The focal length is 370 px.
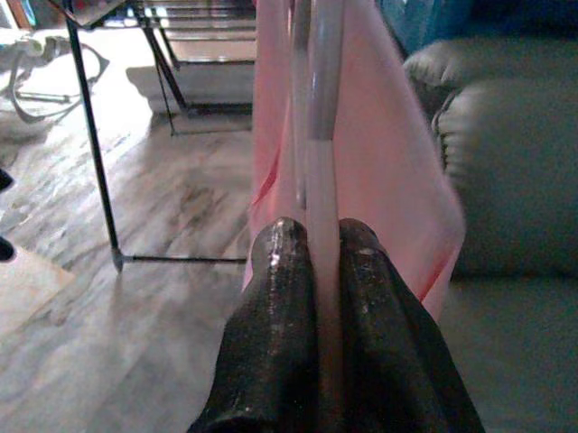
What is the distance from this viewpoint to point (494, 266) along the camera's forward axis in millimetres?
364

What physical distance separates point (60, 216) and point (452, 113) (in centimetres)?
111.0

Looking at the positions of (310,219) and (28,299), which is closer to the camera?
(310,219)

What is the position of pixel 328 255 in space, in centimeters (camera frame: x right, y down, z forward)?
(0.8, 0.9, 7.6)

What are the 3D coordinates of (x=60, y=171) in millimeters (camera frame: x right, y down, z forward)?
(-783, -143, 1254)

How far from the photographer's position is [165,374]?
757 mm

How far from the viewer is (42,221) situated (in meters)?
1.080

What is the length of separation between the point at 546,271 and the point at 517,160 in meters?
0.113

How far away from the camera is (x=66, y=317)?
2.794 feet

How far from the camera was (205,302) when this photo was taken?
2.863 feet

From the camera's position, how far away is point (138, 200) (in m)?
1.140

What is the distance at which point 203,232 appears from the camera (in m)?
1.036

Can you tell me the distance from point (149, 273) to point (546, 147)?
0.869m

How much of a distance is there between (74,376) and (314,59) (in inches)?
35.06

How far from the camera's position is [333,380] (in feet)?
0.220

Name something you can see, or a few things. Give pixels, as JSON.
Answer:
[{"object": "pale pink hanger", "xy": [318, 108]}]

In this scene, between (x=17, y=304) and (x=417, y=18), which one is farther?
(x=17, y=304)

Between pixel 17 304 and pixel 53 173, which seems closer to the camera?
pixel 17 304
